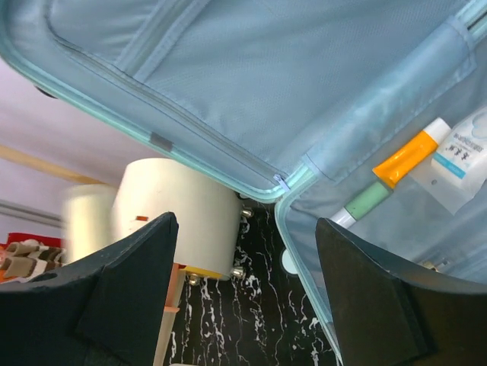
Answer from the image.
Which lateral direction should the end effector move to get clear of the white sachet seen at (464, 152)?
Left.

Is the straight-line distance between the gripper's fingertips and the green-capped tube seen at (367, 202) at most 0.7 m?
Yes.

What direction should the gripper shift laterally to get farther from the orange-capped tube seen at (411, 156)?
Left.

